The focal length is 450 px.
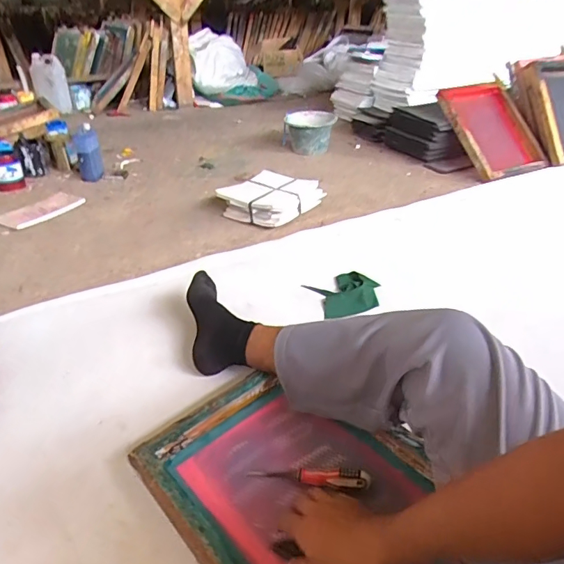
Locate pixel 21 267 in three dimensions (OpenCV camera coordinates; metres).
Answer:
(-0.687, -0.039, 1.184)

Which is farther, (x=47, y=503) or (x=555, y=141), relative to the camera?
(x=555, y=141)

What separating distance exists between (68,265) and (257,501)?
852 millimetres

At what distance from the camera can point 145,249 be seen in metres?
1.278

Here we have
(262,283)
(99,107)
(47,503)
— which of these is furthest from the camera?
(99,107)

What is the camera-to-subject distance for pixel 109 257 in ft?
4.119

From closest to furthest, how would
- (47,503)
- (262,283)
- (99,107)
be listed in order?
(47,503) < (262,283) < (99,107)

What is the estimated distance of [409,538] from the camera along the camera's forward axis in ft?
1.425

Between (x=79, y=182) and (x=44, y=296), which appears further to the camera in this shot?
(x=79, y=182)

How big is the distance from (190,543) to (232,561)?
61 millimetres

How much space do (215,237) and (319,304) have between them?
1.432 ft

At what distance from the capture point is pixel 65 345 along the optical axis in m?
0.906

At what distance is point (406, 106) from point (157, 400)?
1.647 meters

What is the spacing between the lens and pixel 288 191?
4.657ft

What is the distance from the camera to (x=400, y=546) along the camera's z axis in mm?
441

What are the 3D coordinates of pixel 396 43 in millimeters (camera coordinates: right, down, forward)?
(505, -1052, 1983)

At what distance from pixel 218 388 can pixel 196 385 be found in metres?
0.053

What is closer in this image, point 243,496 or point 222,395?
point 243,496

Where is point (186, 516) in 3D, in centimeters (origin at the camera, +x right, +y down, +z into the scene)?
(-12.7, 31.3, 60.1)

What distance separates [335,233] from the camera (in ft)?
4.633

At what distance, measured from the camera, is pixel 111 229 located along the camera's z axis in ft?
4.434

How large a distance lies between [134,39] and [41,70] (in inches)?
19.57

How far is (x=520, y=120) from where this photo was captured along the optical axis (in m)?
1.556
